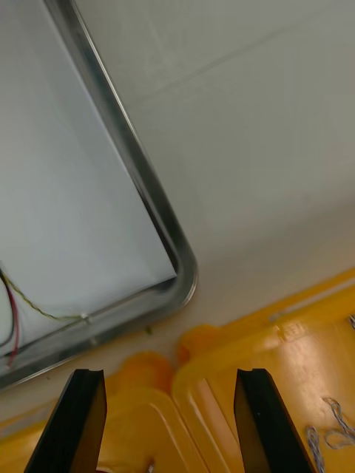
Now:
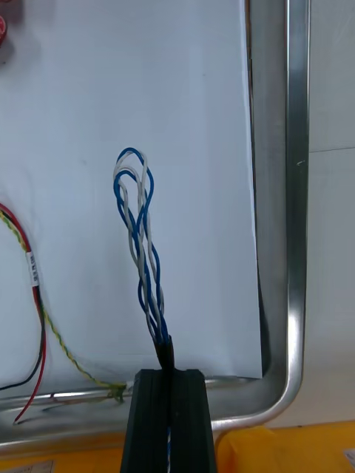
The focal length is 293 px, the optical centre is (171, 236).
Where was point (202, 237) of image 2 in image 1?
[92, 183]
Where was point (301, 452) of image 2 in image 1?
[233, 329]
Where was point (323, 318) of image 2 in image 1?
[211, 217]
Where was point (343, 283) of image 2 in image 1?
[213, 184]
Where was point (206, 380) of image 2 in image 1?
[140, 294]
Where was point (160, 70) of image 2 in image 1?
[23, 85]
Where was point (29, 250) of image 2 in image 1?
out of view
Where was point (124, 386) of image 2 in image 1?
[81, 319]
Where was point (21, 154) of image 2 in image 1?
out of view
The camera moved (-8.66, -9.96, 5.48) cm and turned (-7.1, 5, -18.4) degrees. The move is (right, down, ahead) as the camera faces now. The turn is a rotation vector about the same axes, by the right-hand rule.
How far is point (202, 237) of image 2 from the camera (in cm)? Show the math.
In image 1: (92, 183)
Lens distortion: small
With the camera's turn undone = (92, 183) rotated by (7.1, -5, 18.4) degrees = (89, 115)
Parallax in y = 115 - 237 = -122 px
Pixels from centre = 115 - 236 = -121 px
Depth = (focal length * move down - pixels from centre * move ahead) / parallax = (293 * (-9.96) - (-121) * 5.48) / (-122) = (-2918.28 - (-663.08)) / (-122) = -2255.2 / (-122) = 18.5 cm
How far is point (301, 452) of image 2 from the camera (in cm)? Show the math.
In image 1: (233, 329)
Lens distortion: too large to triangulate
Depth: about 21.2 cm
